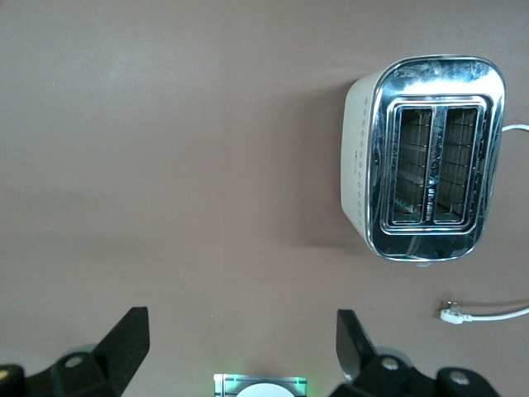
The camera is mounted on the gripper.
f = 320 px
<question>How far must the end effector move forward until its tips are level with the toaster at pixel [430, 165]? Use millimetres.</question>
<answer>Still 232 mm.</answer>
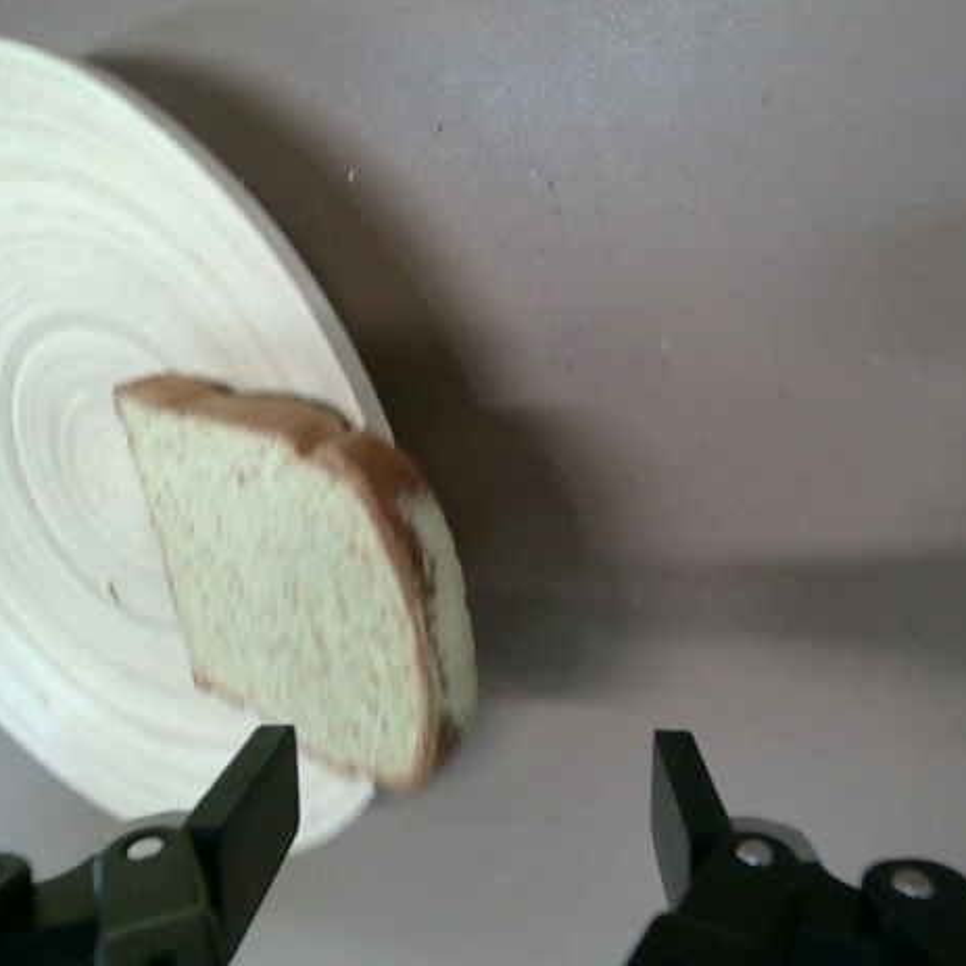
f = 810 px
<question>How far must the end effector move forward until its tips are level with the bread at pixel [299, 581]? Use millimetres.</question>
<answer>Still 55 mm.</answer>
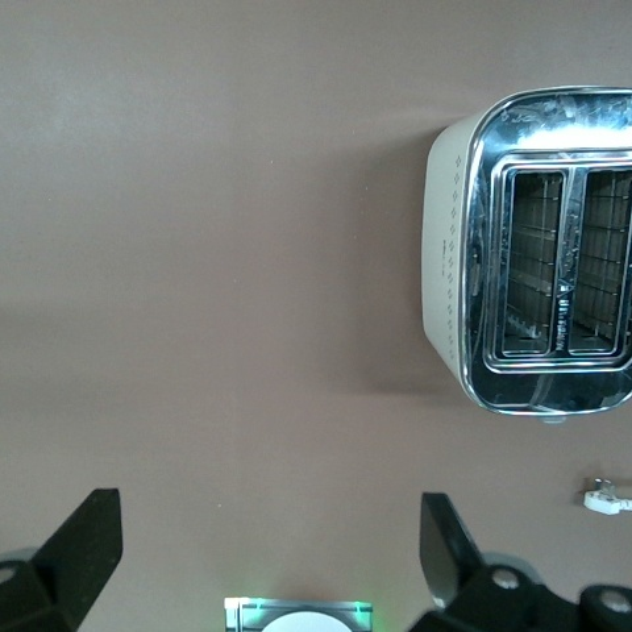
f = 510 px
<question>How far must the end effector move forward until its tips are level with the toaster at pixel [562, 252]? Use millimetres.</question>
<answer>Still 229 mm.</answer>
